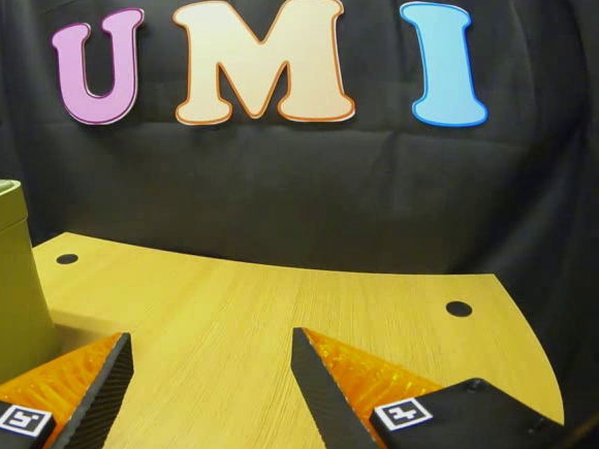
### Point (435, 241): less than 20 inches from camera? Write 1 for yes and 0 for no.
0

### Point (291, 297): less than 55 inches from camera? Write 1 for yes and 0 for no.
1

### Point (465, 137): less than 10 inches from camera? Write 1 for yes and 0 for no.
0

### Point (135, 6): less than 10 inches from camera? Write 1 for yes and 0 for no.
0

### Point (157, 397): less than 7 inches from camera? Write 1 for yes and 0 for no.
0

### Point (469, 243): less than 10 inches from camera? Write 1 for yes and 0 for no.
0

